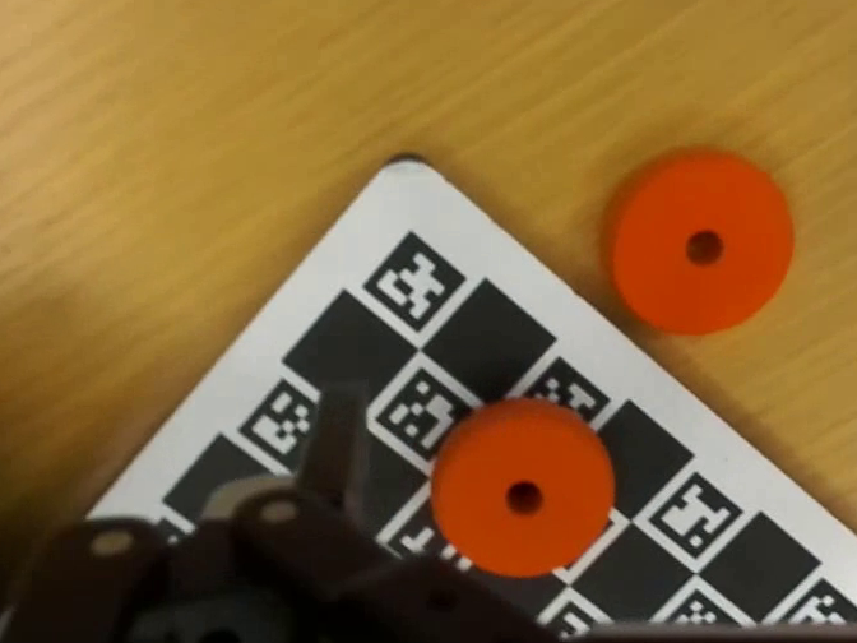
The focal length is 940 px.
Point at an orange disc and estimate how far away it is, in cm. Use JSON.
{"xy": [517, 450], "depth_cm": 18.6}
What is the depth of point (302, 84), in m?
0.18
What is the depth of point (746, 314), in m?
0.19
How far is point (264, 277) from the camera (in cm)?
19.3
